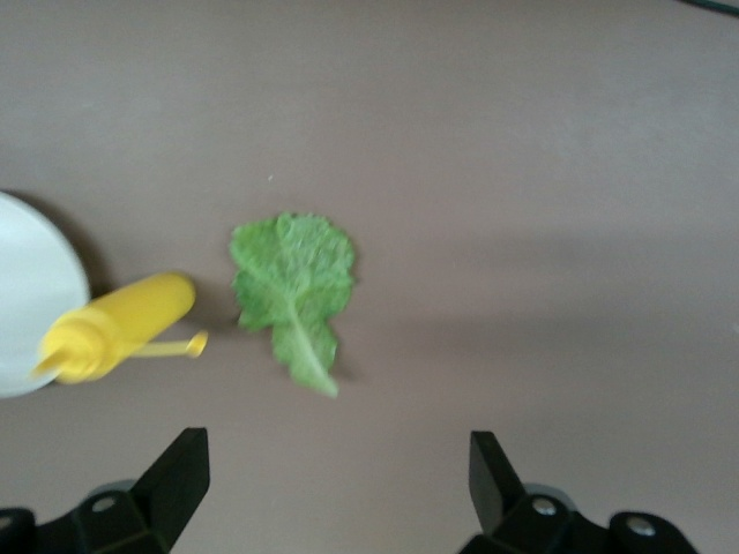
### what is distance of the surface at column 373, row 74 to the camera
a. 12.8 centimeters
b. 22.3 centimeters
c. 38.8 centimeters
c

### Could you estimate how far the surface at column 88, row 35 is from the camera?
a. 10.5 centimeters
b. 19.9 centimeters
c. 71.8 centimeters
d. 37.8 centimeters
d

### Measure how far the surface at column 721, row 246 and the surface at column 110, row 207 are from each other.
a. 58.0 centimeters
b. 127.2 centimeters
a

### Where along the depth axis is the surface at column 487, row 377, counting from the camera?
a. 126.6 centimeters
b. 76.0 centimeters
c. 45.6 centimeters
c

